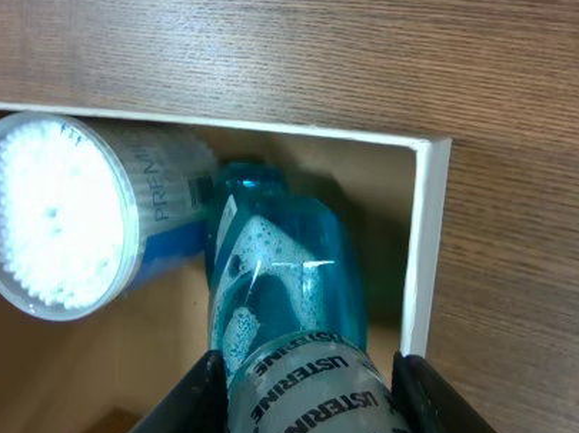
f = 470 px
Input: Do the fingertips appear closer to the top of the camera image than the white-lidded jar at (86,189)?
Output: No.
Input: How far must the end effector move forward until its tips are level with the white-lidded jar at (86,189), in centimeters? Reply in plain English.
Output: The axial distance from the jaws to the white-lidded jar at (86,189) is 8.2 cm.
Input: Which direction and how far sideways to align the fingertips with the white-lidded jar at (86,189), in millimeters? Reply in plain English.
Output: Seen from the wrist camera, the white-lidded jar at (86,189) is offset from the fingertips by 87 mm left.
